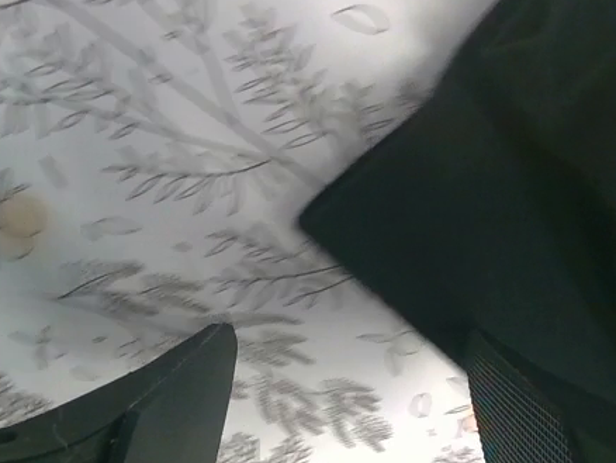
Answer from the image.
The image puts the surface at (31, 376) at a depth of 0.151 m.
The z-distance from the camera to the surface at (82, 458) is 0.070 m.
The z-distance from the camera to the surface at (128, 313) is 0.147 m.
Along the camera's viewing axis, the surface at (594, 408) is 0.084 m out.
